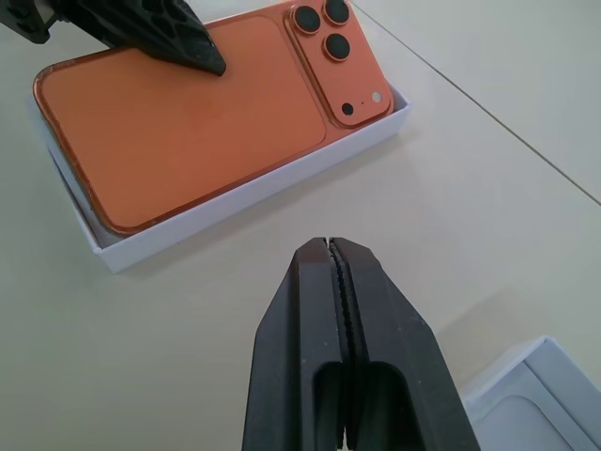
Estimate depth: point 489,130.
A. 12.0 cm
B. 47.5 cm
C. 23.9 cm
C
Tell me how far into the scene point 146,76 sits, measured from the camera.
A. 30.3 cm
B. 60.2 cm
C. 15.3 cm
C
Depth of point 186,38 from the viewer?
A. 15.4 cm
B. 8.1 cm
A
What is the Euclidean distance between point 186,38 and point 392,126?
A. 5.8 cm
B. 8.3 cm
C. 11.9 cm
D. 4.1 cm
C
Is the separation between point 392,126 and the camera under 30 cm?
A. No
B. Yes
B
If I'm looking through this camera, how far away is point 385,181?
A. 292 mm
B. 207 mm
B
